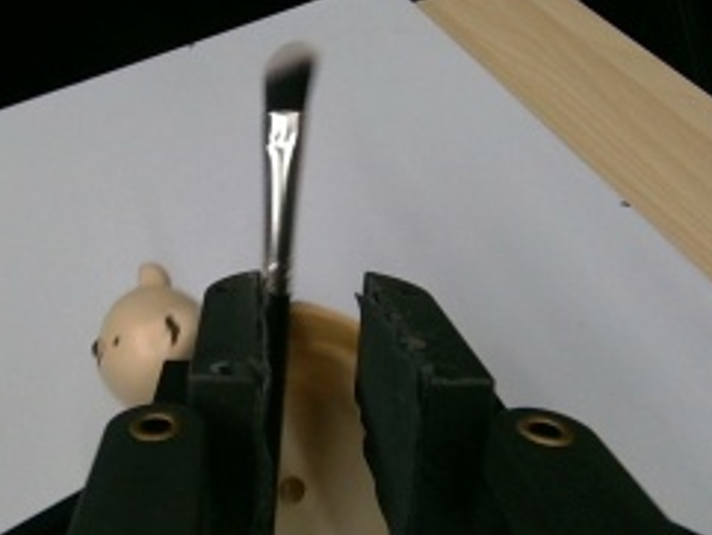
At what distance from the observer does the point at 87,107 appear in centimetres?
32.0

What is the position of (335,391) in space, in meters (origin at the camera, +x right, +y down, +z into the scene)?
(-0.006, 0.035, 0.180)

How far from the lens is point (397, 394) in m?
0.09

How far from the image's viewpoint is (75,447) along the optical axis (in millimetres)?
211

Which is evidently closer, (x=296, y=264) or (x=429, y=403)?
(x=429, y=403)

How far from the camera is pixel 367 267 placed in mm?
257

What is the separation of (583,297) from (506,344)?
36mm

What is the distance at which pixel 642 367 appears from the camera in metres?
0.23

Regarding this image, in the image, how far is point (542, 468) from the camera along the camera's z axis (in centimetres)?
6.8

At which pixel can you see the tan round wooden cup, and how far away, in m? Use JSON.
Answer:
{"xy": [326, 515], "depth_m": 0.190}

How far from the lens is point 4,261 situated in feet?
0.85

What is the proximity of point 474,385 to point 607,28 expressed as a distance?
1.189ft

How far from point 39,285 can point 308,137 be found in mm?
139

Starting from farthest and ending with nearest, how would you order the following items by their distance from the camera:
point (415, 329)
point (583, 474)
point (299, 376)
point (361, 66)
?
point (361, 66) → point (299, 376) → point (415, 329) → point (583, 474)

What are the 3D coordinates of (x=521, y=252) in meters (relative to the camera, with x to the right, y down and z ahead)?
(0.062, -0.006, 0.262)

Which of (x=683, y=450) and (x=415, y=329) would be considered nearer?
(x=415, y=329)

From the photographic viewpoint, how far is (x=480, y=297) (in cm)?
24.9

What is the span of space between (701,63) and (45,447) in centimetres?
121.1

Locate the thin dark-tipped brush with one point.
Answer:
(273,205)
